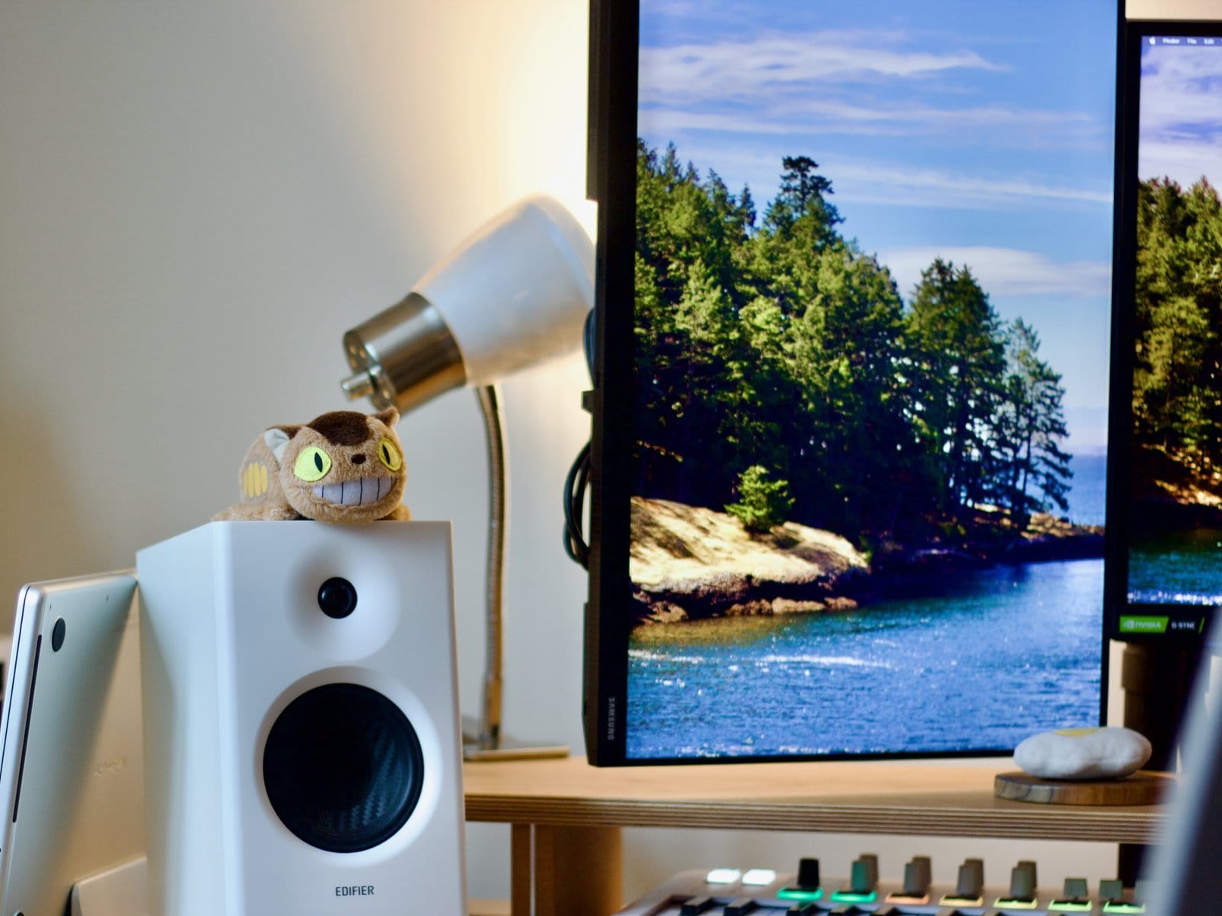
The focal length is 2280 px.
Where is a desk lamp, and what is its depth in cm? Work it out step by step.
Location: (478, 350)
Edges: (468, 756), (505, 209)
Size in the image = √((505 − 468)² + (756 − 209)²) = 548 px
Actual size ≈ 34.0 cm
Distance = focal length × actual size ÷ size in the image = 2280 × 34.0 ÷ 548 = 141.5 cm
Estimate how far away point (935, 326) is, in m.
1.289
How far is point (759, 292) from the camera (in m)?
1.289
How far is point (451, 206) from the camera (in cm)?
163.2
